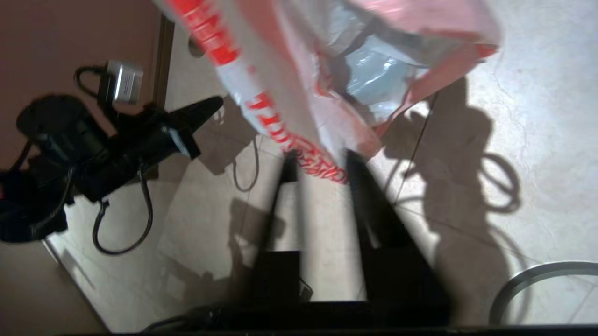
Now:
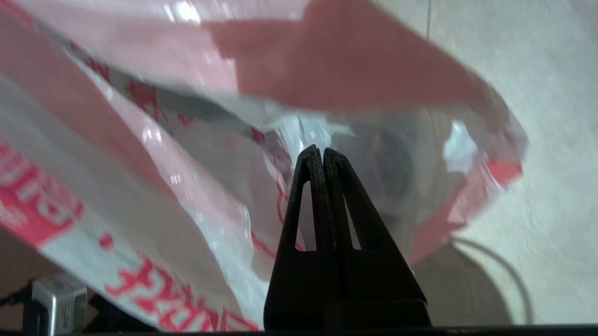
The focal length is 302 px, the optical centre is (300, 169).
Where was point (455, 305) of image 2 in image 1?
[434, 204]
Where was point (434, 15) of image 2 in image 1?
out of view
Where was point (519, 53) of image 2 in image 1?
out of view
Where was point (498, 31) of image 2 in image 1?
out of view
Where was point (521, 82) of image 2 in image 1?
[560, 15]
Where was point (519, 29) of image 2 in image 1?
out of view
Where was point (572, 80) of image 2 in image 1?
out of view
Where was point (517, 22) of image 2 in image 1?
out of view
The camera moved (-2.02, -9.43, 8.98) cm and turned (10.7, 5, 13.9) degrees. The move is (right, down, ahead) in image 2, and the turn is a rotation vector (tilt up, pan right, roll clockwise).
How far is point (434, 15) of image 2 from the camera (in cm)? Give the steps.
Match in image 1: out of view, so can't triangulate
Depth by eye: about 42.3 cm
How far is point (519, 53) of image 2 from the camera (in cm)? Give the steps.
Match in image 1: out of view, so can't triangulate
Depth by eye: about 39.3 cm
